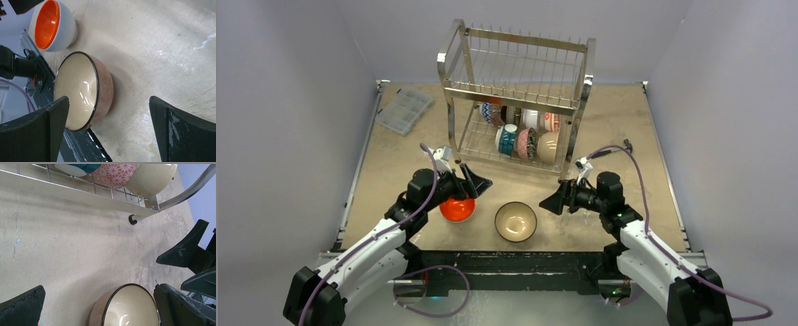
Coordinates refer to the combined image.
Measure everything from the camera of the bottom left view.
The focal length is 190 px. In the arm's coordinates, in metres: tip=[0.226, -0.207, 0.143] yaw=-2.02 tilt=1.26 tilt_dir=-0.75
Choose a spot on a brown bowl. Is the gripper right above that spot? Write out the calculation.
Brown bowl: pixel (128, 324)
Where the gripper would land: (33, 298)
Error right in the picture ~ 0.170 m
Error up in the picture ~ -0.036 m
Picture right, in the arm's axes = (cos(yaw), sin(yaw)) = (cos(-2.02), sin(-2.02)) = (-0.434, -0.901)
Picture up, in the arm's axes = (-sin(yaw), cos(yaw)) = (0.901, -0.434)
Move = error right * picture right + error up * picture up = 0.170 * (-0.434, -0.901) + (-0.036) * (0.901, -0.434) = (-0.106, -0.138) m
Goal = tip + move = (0.226, -0.207) + (-0.106, -0.138) = (0.120, -0.345) m
Length of the move = sqrt((-0.106)**2 + (-0.138)**2) = 0.174 m
Lined up (within 0.02 m)? 0.174 >= 0.02, so no
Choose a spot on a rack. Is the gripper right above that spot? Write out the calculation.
Rack: pixel (56, 188)
Where the gripper would land: (33, 298)
Error right in the picture ~ -0.014 m (as if seen from straight overhead; perspective puts the point's pixel right of the landing spot)
Error up in the picture ~ 0.126 m
Picture right, in the arm's axes = (cos(yaw), sin(yaw)) = (cos(-2.02), sin(-2.02)) = (-0.434, -0.901)
Picture up, in the arm's axes = (-sin(yaw), cos(yaw)) = (0.901, -0.434)
Move = error right * picture right + error up * picture up = -0.014 * (-0.434, -0.901) + 0.126 * (0.901, -0.434) = (0.120, -0.042) m
Goal = tip + move = (0.226, -0.207) + (0.120, -0.042) = (0.346, -0.249) m
Length of the move = sqrt(0.120**2 + (-0.042)**2) = 0.127 m
Lined up (within 0.02 m)? 0.127 >= 0.02, so no
